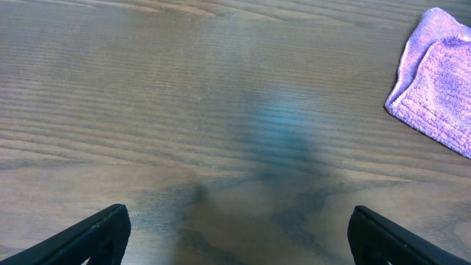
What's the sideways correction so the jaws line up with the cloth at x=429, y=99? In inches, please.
7.2 in to the right.
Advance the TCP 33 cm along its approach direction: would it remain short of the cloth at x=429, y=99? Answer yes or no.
No.
